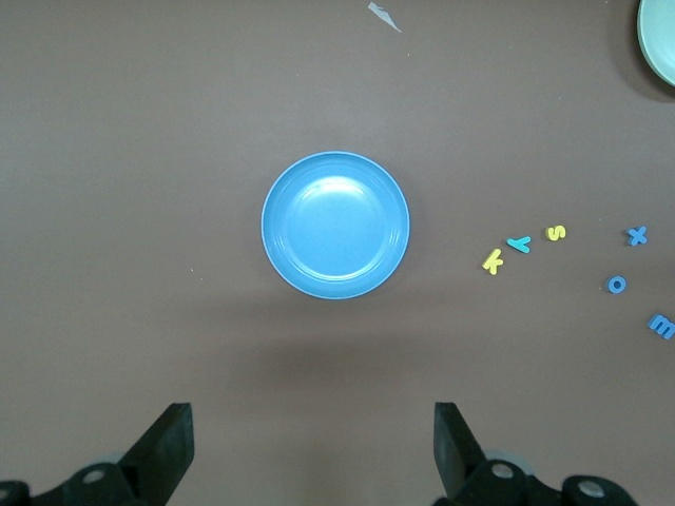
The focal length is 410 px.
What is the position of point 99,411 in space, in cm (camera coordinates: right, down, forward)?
(-35.7, 22.8, 59.9)

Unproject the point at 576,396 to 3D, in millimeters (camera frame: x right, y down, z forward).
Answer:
(354, 209, 609)

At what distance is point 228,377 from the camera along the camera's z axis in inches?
23.47

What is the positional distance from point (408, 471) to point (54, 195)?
0.65 m

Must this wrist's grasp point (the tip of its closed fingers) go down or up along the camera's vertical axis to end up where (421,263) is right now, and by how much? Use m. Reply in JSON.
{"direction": "up", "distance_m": 0.055}

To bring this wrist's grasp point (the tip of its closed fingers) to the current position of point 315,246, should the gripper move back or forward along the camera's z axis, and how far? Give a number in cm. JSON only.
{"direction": "forward", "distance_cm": 40.3}

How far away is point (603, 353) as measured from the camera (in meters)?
0.60

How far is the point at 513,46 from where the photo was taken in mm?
543

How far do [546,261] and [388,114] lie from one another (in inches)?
12.06

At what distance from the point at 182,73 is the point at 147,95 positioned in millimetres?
57

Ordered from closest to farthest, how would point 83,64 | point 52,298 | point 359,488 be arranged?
point 83,64
point 52,298
point 359,488

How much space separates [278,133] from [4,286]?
1.458 feet

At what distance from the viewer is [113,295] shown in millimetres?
578

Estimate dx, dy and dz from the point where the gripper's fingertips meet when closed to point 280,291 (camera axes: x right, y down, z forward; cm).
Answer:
(-7.6, -1.4, 41.6)

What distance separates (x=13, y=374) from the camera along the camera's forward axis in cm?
59.0

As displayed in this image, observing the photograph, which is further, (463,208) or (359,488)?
(359,488)

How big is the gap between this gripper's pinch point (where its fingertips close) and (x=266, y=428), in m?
0.49

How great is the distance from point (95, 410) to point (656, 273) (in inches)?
33.30

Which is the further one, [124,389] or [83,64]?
[124,389]

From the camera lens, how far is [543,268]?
1.913ft

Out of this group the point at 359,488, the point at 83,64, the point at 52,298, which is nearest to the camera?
the point at 83,64

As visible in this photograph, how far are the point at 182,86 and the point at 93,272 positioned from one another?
0.941 ft

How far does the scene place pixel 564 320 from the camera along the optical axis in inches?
23.37

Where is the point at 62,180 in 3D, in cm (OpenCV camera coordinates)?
(-38.2, -10.6, 55.6)

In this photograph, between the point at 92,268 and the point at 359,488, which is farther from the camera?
the point at 359,488

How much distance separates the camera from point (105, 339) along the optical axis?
1.922 ft

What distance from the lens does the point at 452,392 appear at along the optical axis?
604 mm
